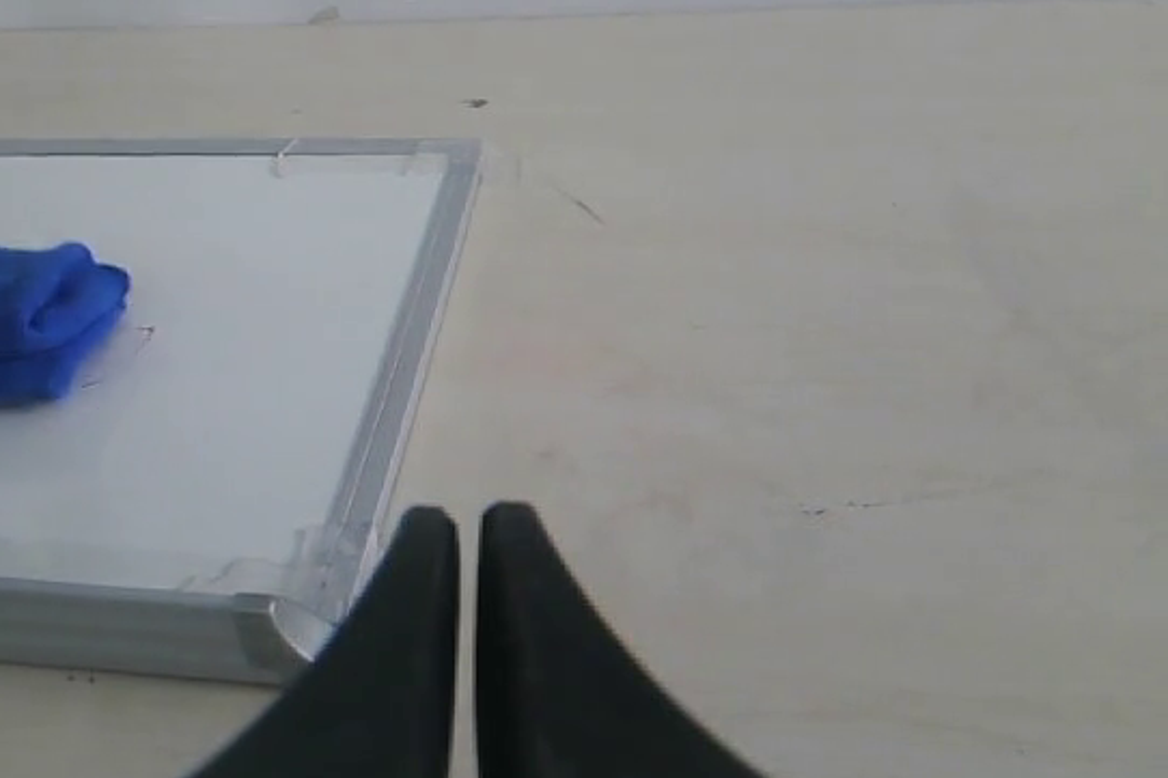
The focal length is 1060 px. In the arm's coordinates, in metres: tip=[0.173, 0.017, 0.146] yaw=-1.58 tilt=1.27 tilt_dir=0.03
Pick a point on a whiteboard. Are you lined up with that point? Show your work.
Whiteboard: pixel (266, 384)
Where the gripper would land if lowered straight down: below the picture
Error right in the picture ≈ -0.089 m
Error up in the picture ≈ 0.207 m
Picture right, in the arm's axes = (cos(yaw), sin(yaw)) = (cos(-1.58), sin(-1.58)) = (-0.009, -1.000)
Picture up, in the arm's axes = (-sin(yaw), cos(yaw)) = (1.000, -0.009)
Move = error right * picture right + error up * picture up = -0.089 * (-0.009, -1.000) + 0.207 * (1.000, -0.009) = (0.208, 0.087) m
New position = tip + move = (0.173, 0.017) + (0.208, 0.087) = (0.381, 0.104) m
Distance to move = sqrt(0.208^2 + 0.087^2) = 0.225 m
Lined up (within 0.02 m)? 0.225 >= 0.02, so no
